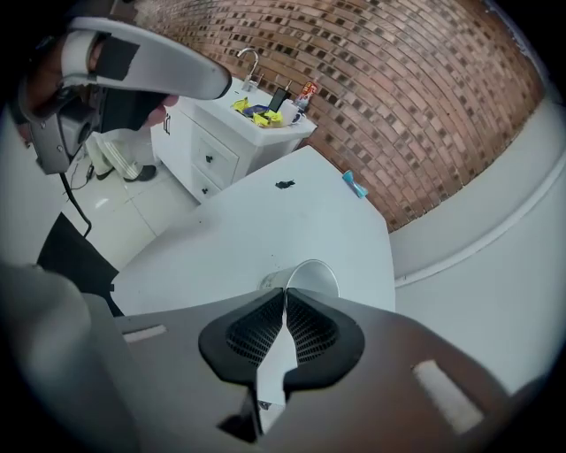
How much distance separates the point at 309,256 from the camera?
26.2cm

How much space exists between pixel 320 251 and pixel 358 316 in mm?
229

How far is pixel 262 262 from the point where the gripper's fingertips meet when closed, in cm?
10.6

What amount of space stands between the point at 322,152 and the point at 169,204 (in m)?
1.053

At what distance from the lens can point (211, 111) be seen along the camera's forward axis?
348mm

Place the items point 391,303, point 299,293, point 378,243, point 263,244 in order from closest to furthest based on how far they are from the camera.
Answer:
point 299,293 → point 263,244 → point 391,303 → point 378,243

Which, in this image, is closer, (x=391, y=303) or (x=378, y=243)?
(x=391, y=303)

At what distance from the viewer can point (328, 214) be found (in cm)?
37.1

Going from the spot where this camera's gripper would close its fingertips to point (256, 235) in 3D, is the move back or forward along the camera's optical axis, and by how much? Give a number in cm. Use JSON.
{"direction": "forward", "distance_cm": 11.9}

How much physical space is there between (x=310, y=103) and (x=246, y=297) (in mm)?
885

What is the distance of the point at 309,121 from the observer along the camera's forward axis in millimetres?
636

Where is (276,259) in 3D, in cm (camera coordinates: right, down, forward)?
(-1.4, 6.2, 22.2)

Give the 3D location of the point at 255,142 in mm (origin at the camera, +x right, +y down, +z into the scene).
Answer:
(-88, -244, 357)

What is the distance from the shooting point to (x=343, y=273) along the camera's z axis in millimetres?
287

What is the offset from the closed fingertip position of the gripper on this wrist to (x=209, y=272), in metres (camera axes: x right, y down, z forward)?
(-0.095, 0.015, 0.054)

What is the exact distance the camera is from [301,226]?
0.957ft

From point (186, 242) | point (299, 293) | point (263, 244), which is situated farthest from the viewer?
point (263, 244)

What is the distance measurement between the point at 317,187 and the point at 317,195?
4.5 cm

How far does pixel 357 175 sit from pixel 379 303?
2.236ft

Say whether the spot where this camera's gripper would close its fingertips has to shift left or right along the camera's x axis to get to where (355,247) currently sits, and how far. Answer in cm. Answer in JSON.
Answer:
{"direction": "right", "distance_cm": 21.6}

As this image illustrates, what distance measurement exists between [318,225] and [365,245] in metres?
0.214

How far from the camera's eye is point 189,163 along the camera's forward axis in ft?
2.004

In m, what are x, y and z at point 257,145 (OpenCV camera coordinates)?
(-0.080, -0.234, 0.362)

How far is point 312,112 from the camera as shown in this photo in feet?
1.999

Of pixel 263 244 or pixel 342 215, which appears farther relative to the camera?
pixel 342 215

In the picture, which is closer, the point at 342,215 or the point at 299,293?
the point at 299,293

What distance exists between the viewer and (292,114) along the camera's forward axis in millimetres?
515
